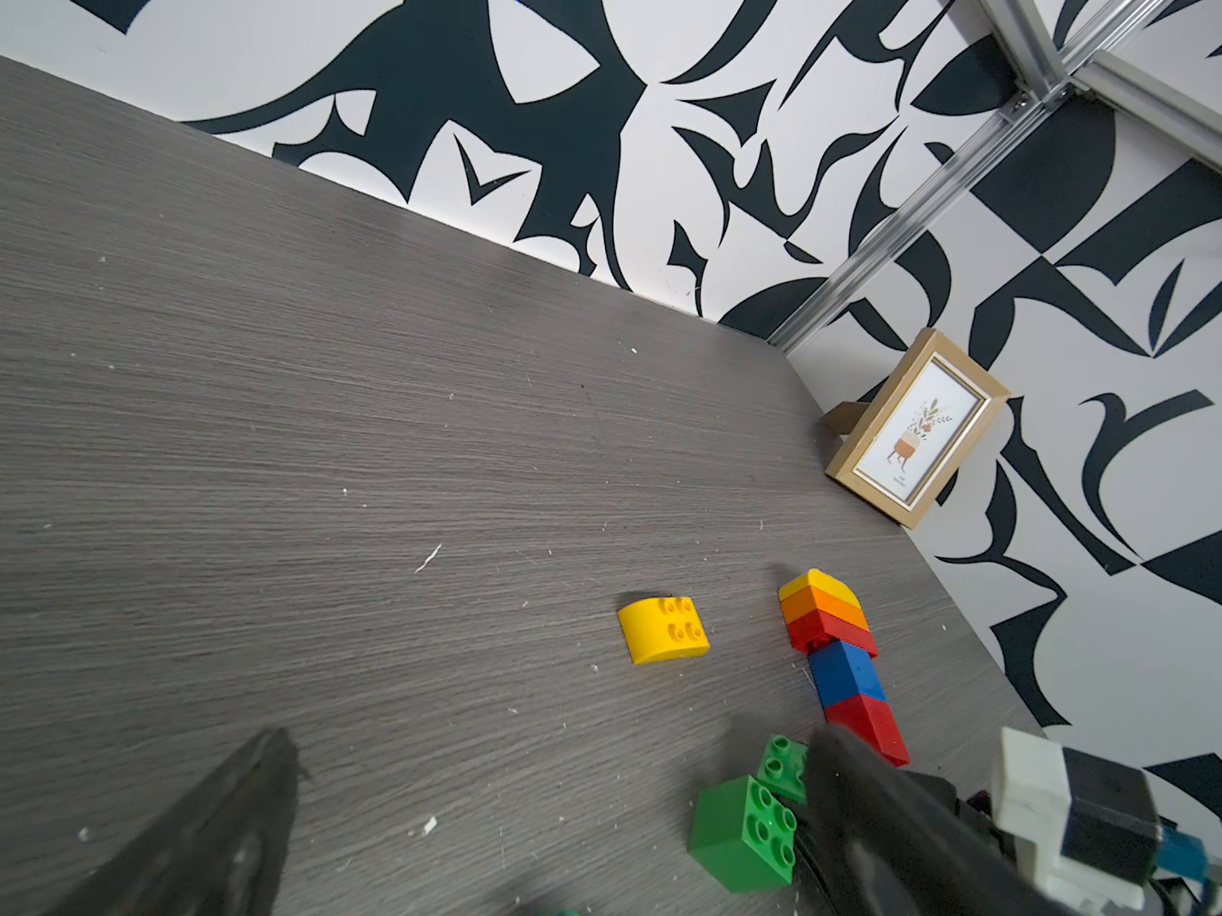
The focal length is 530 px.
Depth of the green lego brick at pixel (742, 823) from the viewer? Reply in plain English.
Roughly 256 mm.
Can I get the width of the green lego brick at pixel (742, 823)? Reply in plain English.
The green lego brick at pixel (742, 823): about 50 mm.
